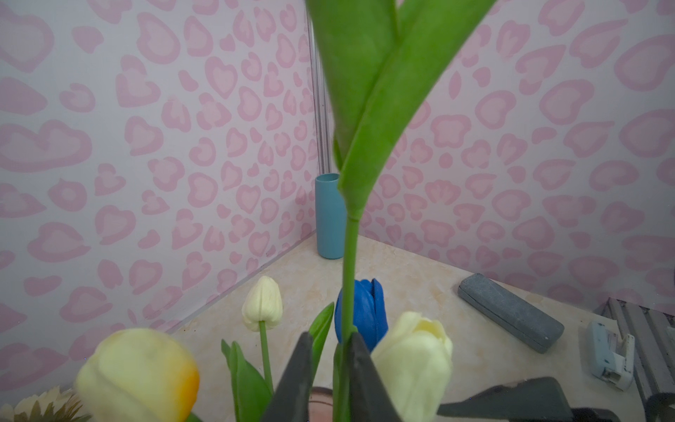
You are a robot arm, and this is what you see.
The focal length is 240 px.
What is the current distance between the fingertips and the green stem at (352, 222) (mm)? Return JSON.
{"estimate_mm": 50}
